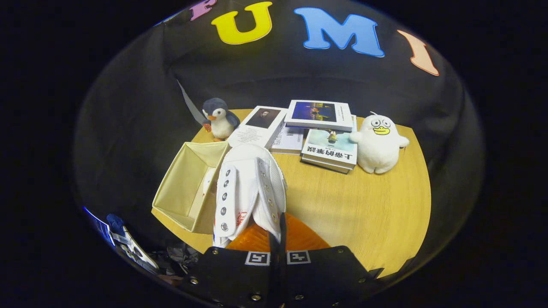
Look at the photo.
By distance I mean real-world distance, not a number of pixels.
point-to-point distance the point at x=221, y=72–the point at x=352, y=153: 32.4 inches
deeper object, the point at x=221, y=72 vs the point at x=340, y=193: The point at x=221, y=72
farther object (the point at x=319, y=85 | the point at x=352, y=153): The point at x=319, y=85
